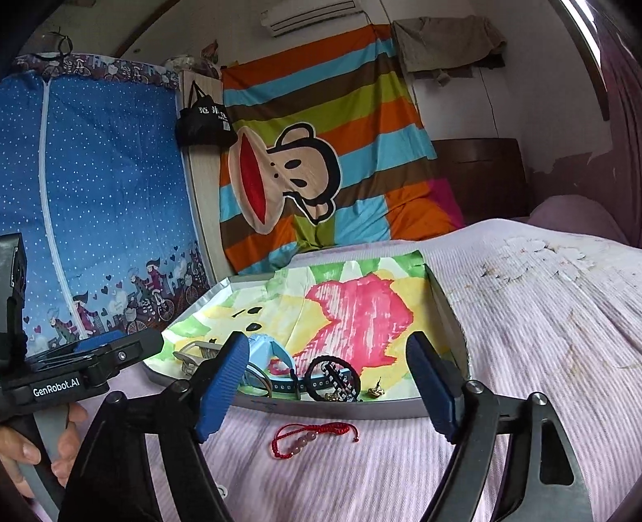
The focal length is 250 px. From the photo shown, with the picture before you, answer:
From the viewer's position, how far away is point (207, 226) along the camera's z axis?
1.30m

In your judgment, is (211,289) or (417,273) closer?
(417,273)

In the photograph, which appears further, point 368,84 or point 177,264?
point 368,84

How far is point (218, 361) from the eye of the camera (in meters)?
0.09

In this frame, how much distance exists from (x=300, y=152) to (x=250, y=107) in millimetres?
508

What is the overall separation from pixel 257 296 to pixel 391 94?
4.874ft

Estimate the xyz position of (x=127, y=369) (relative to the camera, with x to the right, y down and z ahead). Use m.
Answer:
(-0.253, 0.138, 0.234)

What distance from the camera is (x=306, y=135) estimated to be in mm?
1442

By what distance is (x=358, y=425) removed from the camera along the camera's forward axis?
0.535 feet

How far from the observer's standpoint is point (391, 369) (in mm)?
219

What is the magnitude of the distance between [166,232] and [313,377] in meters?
1.03

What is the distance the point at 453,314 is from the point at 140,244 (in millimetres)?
1039

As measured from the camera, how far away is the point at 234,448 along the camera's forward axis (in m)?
0.15

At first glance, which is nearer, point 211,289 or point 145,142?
point 211,289

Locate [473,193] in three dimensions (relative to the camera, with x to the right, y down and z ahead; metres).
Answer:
(0.932, -0.423, 1.308)

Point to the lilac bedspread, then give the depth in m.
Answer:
(364, 477), 0.118 m

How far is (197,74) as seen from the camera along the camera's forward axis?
1.12 m

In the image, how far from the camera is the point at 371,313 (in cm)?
31.3
